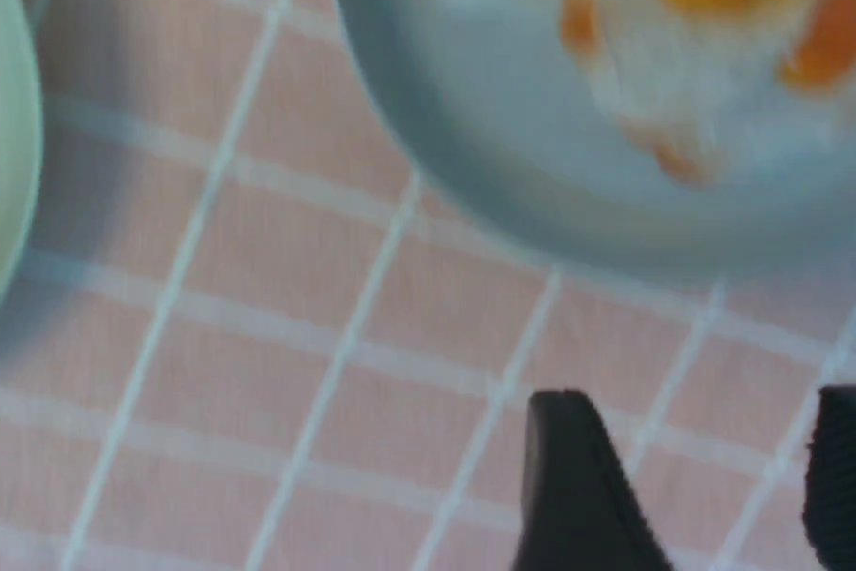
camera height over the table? 20.8cm.
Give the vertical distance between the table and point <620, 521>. 14.0cm.
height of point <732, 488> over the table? 0.0cm.
